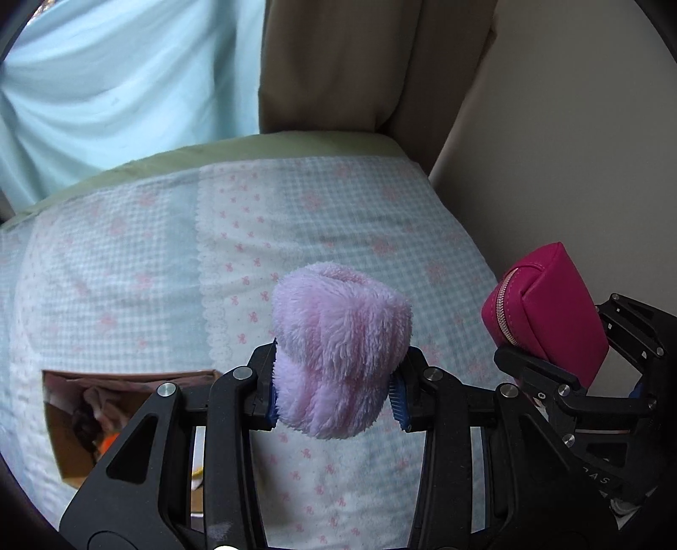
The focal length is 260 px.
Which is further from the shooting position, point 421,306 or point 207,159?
point 207,159

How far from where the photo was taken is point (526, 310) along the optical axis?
102 millimetres

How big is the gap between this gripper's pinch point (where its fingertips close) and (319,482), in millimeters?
300

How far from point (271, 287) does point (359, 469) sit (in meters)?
0.311

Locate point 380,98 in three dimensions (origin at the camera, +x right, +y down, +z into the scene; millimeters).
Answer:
(110, -425, 590)

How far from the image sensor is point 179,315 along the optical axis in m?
0.348

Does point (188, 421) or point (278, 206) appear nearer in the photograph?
point (188, 421)

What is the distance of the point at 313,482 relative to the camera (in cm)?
25.7

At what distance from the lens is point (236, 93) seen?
66.6 centimetres

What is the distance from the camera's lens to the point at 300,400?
67 mm

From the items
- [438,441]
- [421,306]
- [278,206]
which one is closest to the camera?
[438,441]

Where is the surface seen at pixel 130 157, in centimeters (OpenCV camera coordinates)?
(-74.4, -36.2, 65.4)

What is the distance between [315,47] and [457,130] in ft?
1.567

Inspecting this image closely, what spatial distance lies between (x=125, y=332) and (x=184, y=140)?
0.715 m

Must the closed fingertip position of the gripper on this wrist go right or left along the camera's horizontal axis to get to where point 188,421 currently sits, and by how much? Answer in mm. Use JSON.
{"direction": "left", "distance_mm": 48}

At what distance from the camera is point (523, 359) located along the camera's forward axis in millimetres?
103

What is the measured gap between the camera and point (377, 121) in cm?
68.3

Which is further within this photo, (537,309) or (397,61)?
(397,61)

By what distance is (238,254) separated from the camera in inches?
16.51

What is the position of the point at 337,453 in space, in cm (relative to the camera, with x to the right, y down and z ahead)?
(-0.2, 26.8, 28.6)

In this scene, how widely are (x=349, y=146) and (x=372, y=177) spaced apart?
0.132 m

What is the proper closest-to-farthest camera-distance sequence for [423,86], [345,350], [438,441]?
[438,441] → [345,350] → [423,86]

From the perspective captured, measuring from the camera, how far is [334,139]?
64.4 cm

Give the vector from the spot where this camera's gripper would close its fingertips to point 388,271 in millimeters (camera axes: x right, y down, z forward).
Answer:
(87, -13, 320)

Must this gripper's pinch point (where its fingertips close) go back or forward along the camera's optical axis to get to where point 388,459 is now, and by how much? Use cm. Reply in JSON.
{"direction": "forward", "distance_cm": 15.6}

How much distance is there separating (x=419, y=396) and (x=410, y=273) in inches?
15.66

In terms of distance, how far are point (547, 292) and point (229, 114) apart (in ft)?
3.035
